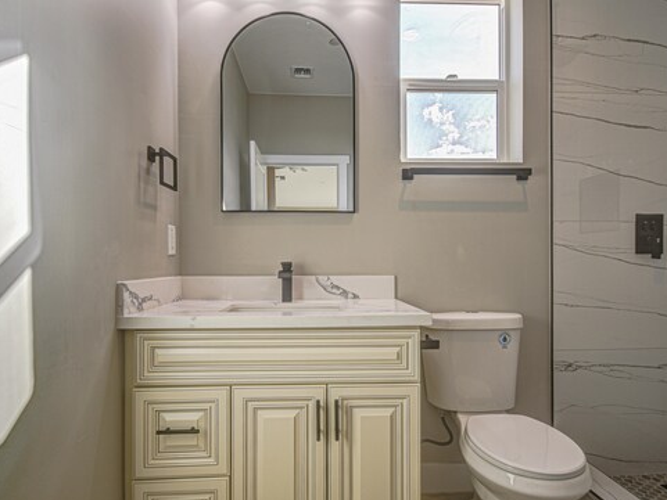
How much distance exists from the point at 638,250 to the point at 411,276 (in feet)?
3.38

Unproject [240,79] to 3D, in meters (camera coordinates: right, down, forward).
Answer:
(-0.40, -0.74, 1.81)

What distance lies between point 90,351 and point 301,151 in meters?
1.12

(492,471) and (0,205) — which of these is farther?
(492,471)

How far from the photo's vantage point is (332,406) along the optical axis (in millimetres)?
1259

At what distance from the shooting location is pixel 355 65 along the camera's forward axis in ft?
5.92

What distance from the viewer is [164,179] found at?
1582mm

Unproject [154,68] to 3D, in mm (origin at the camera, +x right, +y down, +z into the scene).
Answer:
(-632, -645, 1493)

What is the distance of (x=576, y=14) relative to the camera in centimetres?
182

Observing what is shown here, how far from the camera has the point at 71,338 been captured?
948mm

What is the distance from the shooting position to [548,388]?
1827 millimetres

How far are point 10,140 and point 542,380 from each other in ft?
6.60

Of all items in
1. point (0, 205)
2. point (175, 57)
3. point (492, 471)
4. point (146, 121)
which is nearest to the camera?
point (0, 205)

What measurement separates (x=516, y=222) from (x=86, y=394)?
1.70m

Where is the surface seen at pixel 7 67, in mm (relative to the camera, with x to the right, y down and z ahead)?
(-557, -314, 732)

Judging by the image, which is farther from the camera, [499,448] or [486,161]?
[486,161]

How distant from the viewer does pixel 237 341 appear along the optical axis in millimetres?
1256

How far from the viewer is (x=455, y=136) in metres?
1.90

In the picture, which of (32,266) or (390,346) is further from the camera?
(390,346)

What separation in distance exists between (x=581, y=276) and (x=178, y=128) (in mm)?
1875

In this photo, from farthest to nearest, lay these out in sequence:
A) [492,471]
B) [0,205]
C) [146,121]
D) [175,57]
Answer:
[175,57]
[146,121]
[492,471]
[0,205]

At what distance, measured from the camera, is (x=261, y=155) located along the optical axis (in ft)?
5.95

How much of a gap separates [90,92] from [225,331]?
2.37ft
